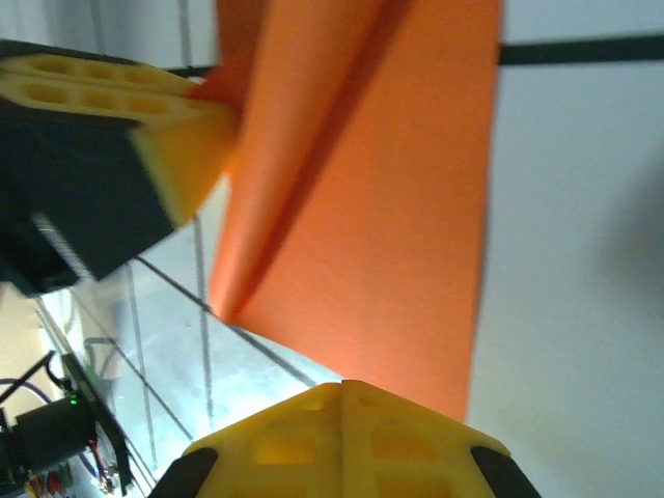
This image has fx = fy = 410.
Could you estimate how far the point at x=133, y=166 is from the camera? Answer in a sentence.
The point at x=133, y=166 has a depth from the camera of 10.8 centimeters.
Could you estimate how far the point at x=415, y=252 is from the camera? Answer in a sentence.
The point at x=415, y=252 has a depth from the camera of 9.8 centimeters.
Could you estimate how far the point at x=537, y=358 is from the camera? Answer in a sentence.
The point at x=537, y=358 has a depth from the camera of 8.2 centimeters.
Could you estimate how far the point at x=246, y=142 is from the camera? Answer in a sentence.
The point at x=246, y=142 has a depth from the camera of 11.0 centimeters.
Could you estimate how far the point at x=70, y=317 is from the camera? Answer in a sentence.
The point at x=70, y=317 has a depth from the camera of 46.0 centimeters.
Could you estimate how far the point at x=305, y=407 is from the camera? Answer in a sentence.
The point at x=305, y=407 has a depth from the camera of 7.8 centimeters.
